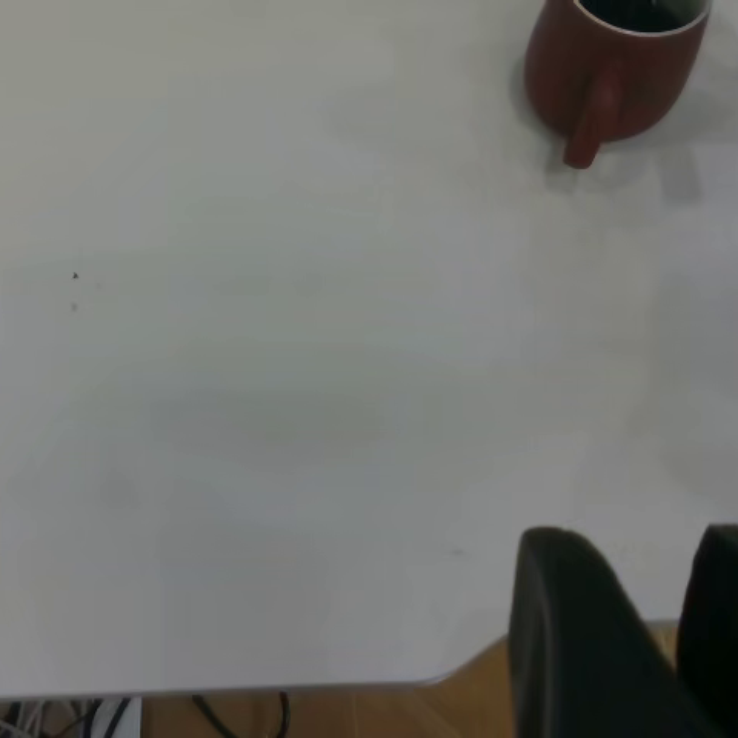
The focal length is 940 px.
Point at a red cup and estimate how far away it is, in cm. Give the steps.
Pixel: (612, 69)
Endpoints: (525, 84), (684, 84)
Size in pixels = 684 - 525 = 159 px
True size ≈ 9.1 cm
Distance from the camera = focal length · true size / size in pixels = 940 · 9.1 / 159 = 53.8 cm
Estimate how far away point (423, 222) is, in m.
0.558
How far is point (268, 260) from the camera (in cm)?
54.8
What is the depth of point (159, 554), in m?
0.474
